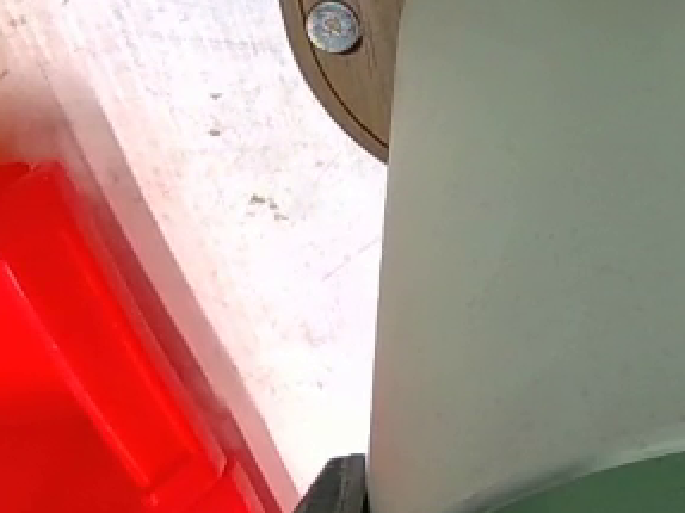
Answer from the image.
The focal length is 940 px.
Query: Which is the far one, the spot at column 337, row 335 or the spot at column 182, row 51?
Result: spot at column 337, row 335
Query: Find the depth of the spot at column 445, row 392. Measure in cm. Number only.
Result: 10.9
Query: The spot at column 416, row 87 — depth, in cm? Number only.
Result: 17.1
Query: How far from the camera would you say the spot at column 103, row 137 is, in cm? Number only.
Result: 28.0
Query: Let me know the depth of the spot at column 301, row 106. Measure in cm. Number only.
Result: 26.4
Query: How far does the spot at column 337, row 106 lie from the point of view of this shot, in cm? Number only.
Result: 23.1
